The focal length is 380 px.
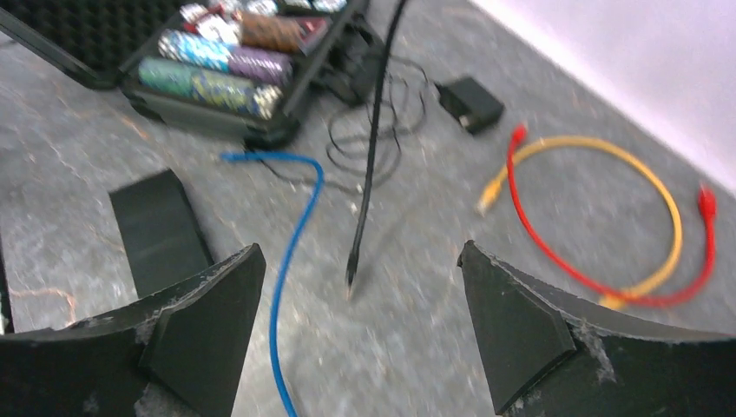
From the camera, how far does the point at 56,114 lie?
1.578 ft

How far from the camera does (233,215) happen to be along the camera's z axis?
404 mm

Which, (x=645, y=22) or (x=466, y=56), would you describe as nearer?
(x=645, y=22)

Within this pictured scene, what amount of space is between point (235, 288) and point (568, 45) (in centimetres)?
57.8

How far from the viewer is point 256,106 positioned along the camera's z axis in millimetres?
407

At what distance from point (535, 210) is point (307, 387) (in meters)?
0.292

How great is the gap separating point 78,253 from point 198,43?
27.0cm

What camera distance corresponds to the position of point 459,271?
37.1 cm

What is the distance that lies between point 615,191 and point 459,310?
23.6cm

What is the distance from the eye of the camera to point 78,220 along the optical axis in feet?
1.313

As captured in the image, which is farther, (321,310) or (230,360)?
(321,310)

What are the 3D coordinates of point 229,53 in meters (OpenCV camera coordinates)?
(-0.162, -0.185, 0.443)

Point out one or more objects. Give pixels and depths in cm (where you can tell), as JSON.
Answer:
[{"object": "blue cable", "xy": [304, 217]}, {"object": "small black adapter", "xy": [469, 102], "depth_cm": 45.0}]

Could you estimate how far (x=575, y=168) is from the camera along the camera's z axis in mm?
437

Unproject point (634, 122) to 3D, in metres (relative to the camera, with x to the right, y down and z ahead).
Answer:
(0.343, -0.111, 0.474)

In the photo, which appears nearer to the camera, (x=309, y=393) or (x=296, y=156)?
(x=309, y=393)

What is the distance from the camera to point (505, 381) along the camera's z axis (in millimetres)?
105

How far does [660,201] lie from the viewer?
0.413 meters
